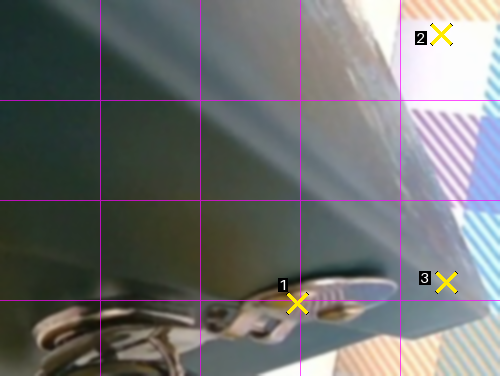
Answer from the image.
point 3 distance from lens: 4 in.
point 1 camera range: 3 in.
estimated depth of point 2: 27 in.
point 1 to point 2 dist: 26 in.
